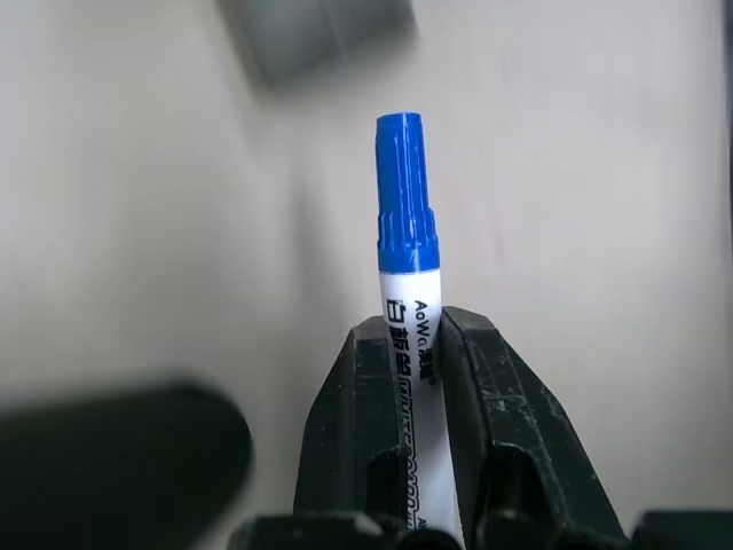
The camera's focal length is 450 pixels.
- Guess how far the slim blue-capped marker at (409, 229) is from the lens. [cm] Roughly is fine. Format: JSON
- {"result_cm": 9}
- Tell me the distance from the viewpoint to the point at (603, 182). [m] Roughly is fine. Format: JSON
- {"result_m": 0.15}
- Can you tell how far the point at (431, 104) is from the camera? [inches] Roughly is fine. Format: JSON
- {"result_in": 6}
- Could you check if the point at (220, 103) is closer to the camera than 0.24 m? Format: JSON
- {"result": true}
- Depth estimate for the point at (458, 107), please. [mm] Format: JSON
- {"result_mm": 157}
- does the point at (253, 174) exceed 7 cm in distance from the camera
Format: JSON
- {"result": true}
